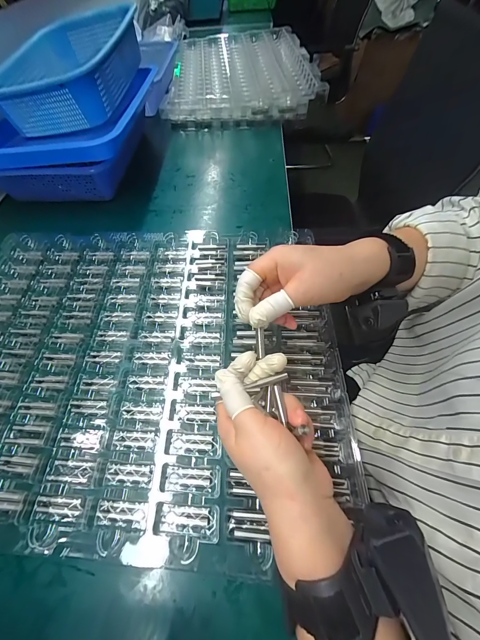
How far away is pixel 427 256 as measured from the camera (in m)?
0.29

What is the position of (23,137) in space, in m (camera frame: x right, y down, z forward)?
(-0.418, -0.352, 0.464)

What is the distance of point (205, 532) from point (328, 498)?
0.375ft

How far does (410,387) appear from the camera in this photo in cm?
37.1

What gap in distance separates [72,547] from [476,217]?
50.1cm

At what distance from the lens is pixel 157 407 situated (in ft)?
0.96

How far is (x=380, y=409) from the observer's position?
1.235ft

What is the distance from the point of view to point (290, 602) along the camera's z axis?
183 millimetres

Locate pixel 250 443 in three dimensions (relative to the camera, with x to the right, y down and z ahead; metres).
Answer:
(0.006, 0.087, 0.199)

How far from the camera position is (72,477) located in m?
0.25

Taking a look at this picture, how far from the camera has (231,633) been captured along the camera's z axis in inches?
8.66

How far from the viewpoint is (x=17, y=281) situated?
1.233ft

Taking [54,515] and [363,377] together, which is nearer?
[54,515]

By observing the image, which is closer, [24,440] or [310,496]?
[310,496]

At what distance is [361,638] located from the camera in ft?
0.56

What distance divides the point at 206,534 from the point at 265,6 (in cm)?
210.1

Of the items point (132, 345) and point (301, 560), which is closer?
point (301, 560)

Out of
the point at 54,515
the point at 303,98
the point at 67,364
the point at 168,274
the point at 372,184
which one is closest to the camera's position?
the point at 54,515

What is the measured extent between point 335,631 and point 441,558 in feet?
0.35

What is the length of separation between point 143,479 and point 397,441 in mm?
271

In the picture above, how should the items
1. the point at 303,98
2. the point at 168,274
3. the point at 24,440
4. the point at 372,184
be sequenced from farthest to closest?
the point at 372,184 → the point at 303,98 → the point at 168,274 → the point at 24,440

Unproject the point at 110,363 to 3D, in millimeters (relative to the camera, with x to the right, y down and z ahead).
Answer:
(-160, 52, 317)

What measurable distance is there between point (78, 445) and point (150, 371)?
0.10m
